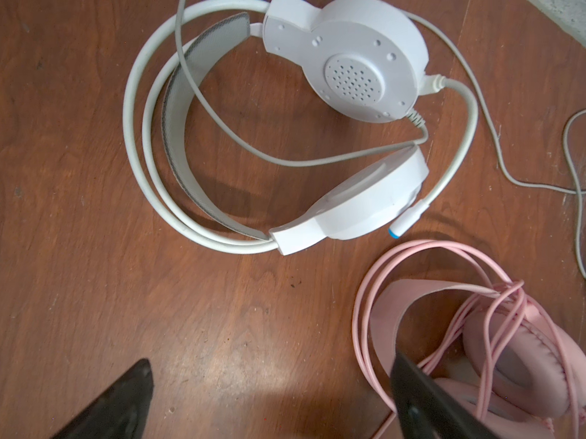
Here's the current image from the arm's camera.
<question>Calculate the tool-frame translation, excluding approach, that aligns the gripper with the earcup at (529,374). [inches] Use signs: + is right and down.</question>
<answer>[9.8, 5.3]</answer>
<question>How much approach distance remains between the fingertips and the earcup at (529,374) in inches?</question>
<answer>3.5</answer>
